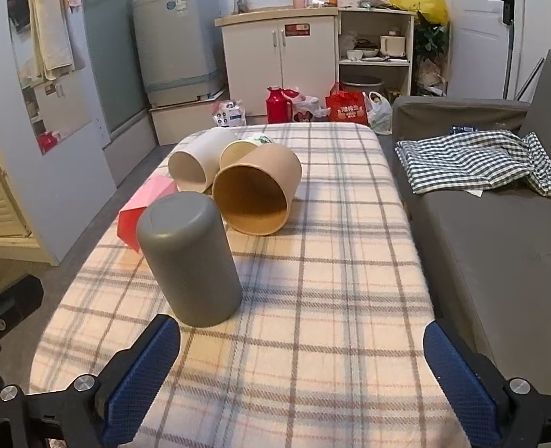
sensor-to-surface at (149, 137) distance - 2.0 meters
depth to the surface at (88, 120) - 1.3 meters
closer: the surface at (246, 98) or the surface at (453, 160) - the surface at (453, 160)
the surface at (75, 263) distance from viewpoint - 1.1 meters
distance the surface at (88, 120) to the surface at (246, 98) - 1.0 meters
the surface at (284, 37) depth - 1.6 meters
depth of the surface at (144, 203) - 0.3 meters
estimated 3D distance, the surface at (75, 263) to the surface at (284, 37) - 1.7 meters
